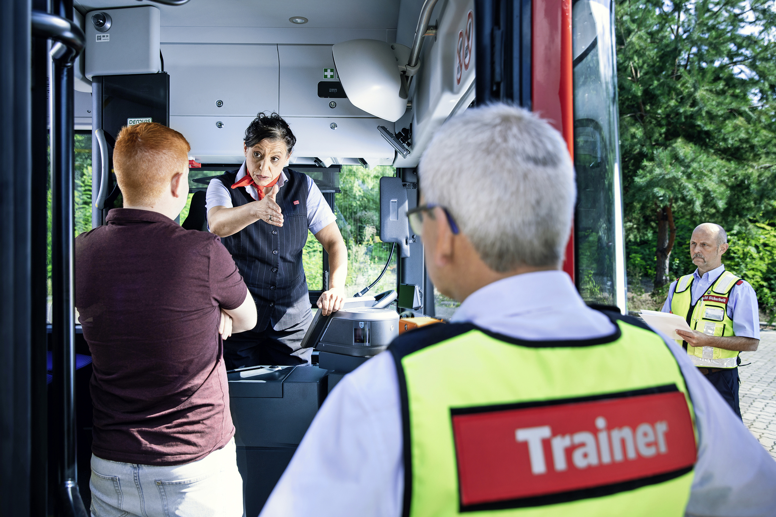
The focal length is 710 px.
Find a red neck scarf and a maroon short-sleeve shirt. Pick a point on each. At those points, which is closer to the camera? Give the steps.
Red neck scarf: pixel (250, 182), depth: about 295.4 cm
Maroon short-sleeve shirt: pixel (154, 336), depth: about 180.9 cm
Compare the depths: 180.9 < 295.4
Closer to the camera: maroon short-sleeve shirt
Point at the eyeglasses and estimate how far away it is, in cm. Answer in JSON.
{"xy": [419, 218], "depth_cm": 130.8}
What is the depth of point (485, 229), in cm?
123.2
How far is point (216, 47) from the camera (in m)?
3.653
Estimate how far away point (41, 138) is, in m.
1.324
